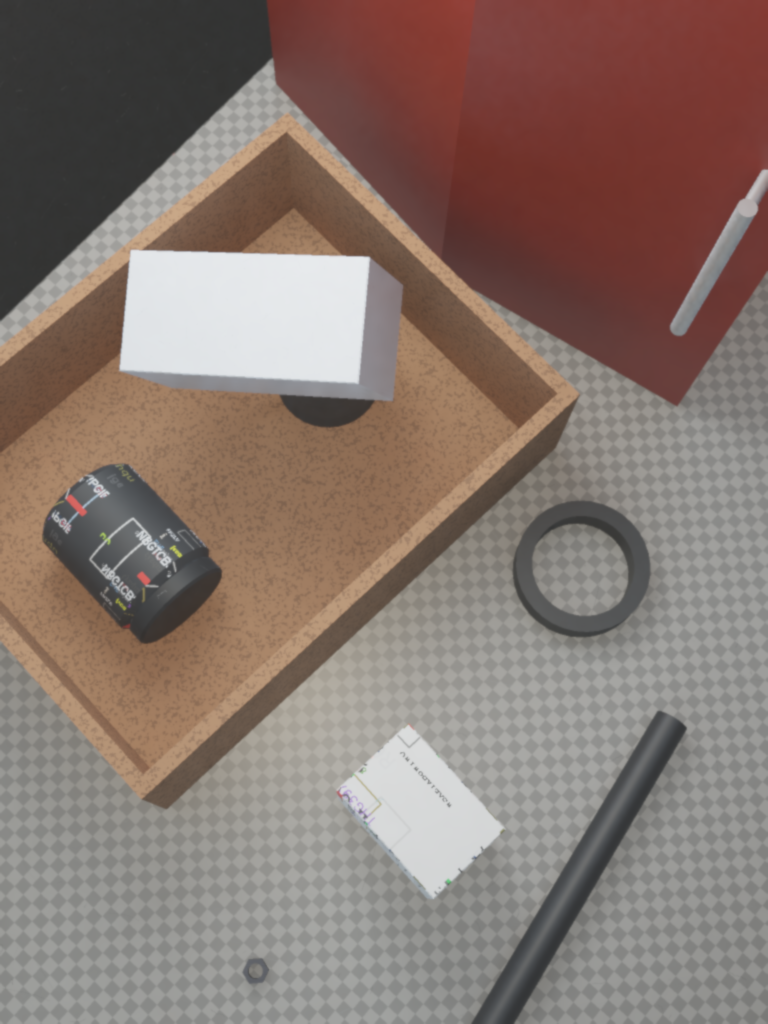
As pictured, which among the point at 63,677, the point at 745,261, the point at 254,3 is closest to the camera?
the point at 745,261

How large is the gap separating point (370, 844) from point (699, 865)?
0.776ft

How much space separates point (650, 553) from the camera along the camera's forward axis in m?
1.043

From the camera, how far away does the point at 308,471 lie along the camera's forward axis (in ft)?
3.451

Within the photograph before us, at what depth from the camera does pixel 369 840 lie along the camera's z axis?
0.983 meters

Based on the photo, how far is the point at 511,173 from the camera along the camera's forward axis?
905mm

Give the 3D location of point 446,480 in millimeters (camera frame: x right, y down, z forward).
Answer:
(48, -24, 1052)

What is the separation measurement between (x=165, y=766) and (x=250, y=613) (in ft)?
0.573

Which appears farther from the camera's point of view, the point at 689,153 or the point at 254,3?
the point at 254,3

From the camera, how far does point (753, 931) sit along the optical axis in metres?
0.971

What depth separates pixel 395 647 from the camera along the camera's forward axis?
1020mm

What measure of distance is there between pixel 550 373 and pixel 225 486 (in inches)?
10.51

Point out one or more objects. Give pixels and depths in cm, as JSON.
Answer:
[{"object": "nut", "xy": [249, 976], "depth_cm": 94.9}, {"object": "box", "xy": [262, 323], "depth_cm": 87.5}]

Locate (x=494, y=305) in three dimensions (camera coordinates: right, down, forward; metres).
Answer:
(0.088, -0.165, 1.094)

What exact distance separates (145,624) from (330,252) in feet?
1.137

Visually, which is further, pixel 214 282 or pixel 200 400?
pixel 200 400

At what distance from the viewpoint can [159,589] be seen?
944 millimetres

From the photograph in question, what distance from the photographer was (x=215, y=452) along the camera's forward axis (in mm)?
1055
